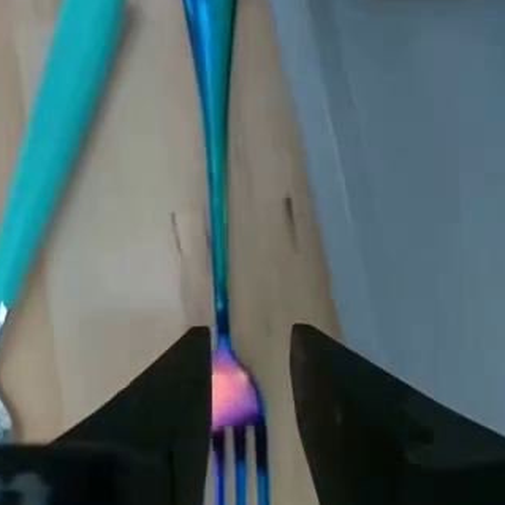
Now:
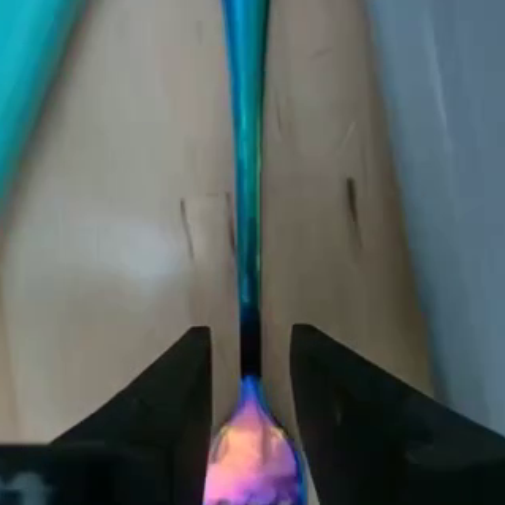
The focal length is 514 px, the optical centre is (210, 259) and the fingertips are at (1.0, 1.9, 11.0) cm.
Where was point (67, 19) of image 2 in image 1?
[99, 81]
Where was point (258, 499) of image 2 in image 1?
[231, 423]
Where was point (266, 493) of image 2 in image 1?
[236, 418]
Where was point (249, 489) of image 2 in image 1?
[223, 416]
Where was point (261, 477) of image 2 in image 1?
[231, 405]
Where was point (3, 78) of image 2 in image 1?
[55, 123]
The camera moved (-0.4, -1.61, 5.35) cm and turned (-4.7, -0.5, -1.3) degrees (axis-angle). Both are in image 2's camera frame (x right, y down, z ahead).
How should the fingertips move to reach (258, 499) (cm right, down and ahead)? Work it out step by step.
Match in image 1: (231, 423)
Lens distortion: small
With the camera's turn undone = (231, 423) rotated by (4.7, 0.5, 1.3) degrees = (232, 378)
Disparity in y = 378 − 499 = -121 px
Pixels from centre = 378 − 259 = 119 px
Depth = (focal length × move down − pixels from centre × move ahead) ÷ disparity = (514 × (-1.61) − 119 × 5.35) ÷ (-121) = (-827.54 − 636.65) ÷ (-121) = -1464.19 ÷ (-121) = 12.1 cm
Right of the camera = (x − centre x) × depth ÷ focal length = (258 − 210) × 12.1 ÷ 514 = 1.1 cm
Down from the camera = (y − centre y) × depth ÷ focal length = (499 − 259) × 12.1 ÷ 514 = 5.6 cm
Offset = (right, down, depth) − fingertips = (1.1, 5.6, 12.1) − (1.0, 1.9, 11.0) = (0.1, 3.7, 1.1) cm
Is that point where the fingertips would close? no
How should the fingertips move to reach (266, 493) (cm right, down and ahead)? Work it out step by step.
Match in image 1: (236, 418)
Lens distortion: small
With the camera's turn undone = (236, 418) rotated by (4.7, 0.5, 1.3) degrees = (237, 373)
Disparity in y = 373 − 493 = -120 px
Pixels from centre = 373 − 259 = 114 px
Depth = (focal length × move down − pixels from centre × move ahead) ÷ disparity = (514 × (-1.61) − 114 × 5.35) ÷ (-120) = (-827.54 − 609.9) ÷ (-120) = -1437.44 ÷ (-120) = 12.0 cm
Right of the camera = (x − centre x) × depth ÷ focal length = (266 − 210) × 12.0 ÷ 514 = 1.3 cm
Down from the camera = (y − centre y) × depth ÷ focal length = (493 − 259) × 12.0 ÷ 514 = 5.5 cm
Offset = (right, down, depth) − fingertips = (1.3, 5.5, 12.0) − (1.0, 1.9, 11.0) = (0.3, 3.6, 1.0) cm
Is that point where the fingertips would close? no
